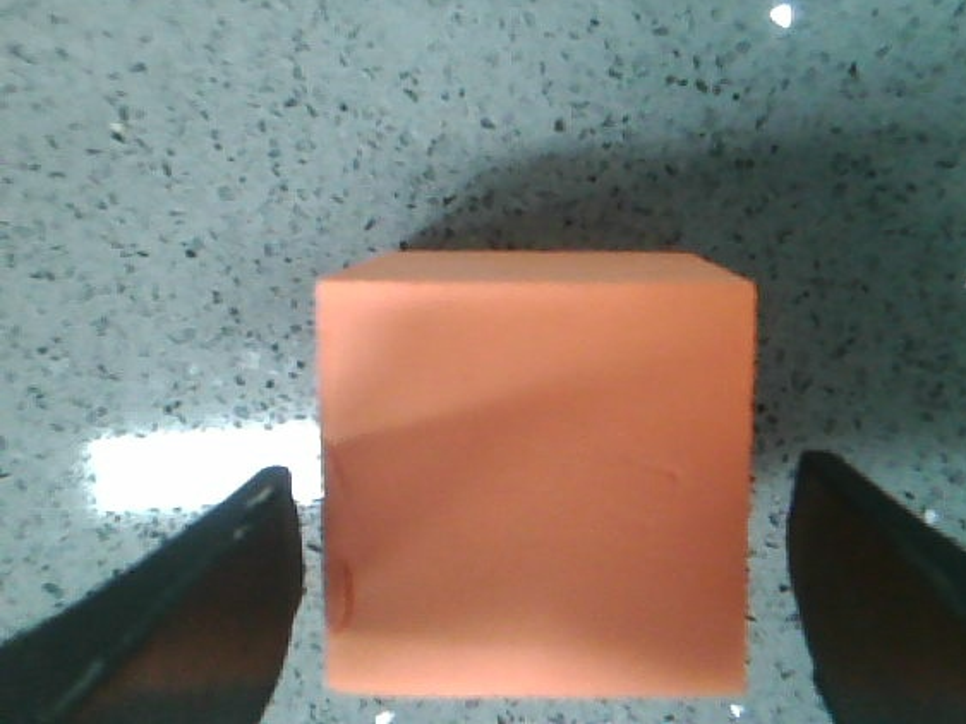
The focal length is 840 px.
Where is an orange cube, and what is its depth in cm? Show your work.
Location: (536, 414)
Edges: (326, 474), (748, 474)
Span in the image = 748 − 326 = 422 px
Real span ≈ 5.9 cm
Depth = focal length × real span / span in the image = 840 × 5.9 / 422 = 11.7 cm
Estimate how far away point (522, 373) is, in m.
0.117
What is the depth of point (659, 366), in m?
0.117
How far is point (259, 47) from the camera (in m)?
0.172
